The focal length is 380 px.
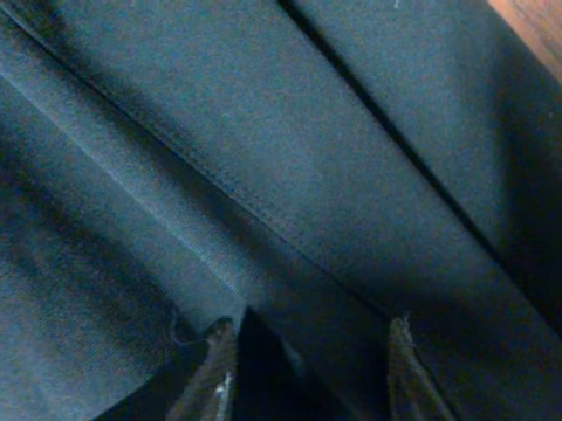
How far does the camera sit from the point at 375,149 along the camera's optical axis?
100mm

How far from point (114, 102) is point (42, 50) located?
0.075 feet

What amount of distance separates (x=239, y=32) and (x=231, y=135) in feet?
0.092

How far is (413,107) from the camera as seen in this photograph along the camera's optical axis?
0.328 ft

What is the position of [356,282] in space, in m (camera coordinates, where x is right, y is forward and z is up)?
(0.020, 0.100, -0.019)

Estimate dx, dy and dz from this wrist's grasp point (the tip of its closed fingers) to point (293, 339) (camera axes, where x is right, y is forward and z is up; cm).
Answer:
(-0.4, 0.3, 0.1)

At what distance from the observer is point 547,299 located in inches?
3.73

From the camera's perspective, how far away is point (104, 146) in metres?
0.106

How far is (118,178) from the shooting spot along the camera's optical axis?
107 millimetres

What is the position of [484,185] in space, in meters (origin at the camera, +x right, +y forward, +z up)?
(0.055, 0.097, 0.007)

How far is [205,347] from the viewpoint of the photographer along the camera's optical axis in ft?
0.249

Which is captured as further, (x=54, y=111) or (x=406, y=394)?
(x=54, y=111)

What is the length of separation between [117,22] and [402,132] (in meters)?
0.084

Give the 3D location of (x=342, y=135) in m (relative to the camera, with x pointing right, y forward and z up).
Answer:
(0.017, 0.101, 0.020)

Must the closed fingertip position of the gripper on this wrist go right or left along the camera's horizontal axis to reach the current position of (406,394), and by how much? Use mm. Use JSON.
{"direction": "right", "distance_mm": 19}

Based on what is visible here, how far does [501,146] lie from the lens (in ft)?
0.319

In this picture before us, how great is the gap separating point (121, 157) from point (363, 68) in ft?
0.228

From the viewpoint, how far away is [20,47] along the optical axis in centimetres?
10.8

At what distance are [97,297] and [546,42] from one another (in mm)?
141

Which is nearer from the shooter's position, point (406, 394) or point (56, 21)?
point (406, 394)

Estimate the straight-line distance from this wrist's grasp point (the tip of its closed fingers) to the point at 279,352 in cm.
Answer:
0.9

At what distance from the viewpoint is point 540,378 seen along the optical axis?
0.307 feet

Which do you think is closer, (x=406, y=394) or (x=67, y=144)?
(x=406, y=394)

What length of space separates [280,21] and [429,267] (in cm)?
7.8
